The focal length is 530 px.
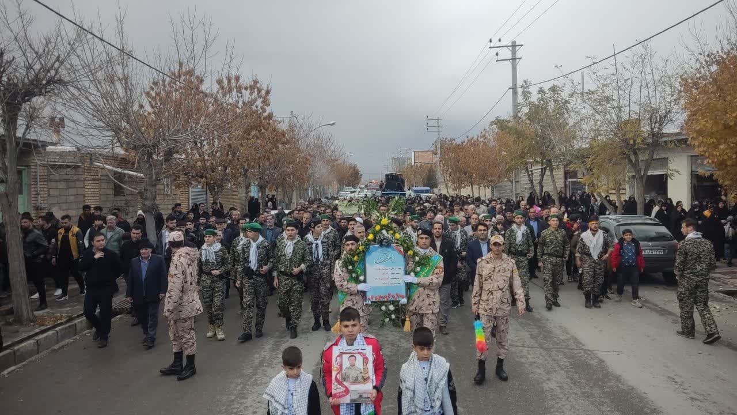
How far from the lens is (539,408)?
18.3 ft

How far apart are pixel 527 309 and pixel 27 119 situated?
31.7ft

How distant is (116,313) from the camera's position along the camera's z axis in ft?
34.4

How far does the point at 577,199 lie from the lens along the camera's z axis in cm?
2511

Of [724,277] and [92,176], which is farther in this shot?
[92,176]

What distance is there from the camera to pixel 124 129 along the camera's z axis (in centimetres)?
1169

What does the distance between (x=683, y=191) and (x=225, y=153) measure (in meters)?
18.1

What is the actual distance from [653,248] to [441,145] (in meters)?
42.2

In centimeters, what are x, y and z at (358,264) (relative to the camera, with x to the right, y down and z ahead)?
(-12, 71, 656)

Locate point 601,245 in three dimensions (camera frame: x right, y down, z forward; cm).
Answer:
(450, 74, 1022)

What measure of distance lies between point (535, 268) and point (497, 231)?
3017mm

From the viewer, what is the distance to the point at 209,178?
2003 cm

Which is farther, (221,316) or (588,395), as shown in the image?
(221,316)

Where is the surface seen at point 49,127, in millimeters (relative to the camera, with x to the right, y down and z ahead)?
(-6149, -1547, 10195)

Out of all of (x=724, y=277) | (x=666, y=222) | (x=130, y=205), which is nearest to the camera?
(x=724, y=277)

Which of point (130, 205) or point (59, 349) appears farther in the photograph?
point (130, 205)

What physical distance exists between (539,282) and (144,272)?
30.0 ft

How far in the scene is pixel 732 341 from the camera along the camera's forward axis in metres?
8.03

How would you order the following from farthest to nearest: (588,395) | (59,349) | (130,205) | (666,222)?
(130,205)
(666,222)
(59,349)
(588,395)

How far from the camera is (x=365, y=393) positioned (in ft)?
13.3

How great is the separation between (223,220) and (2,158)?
13.0 feet

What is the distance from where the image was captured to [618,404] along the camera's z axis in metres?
5.66

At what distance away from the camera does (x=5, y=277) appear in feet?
37.0
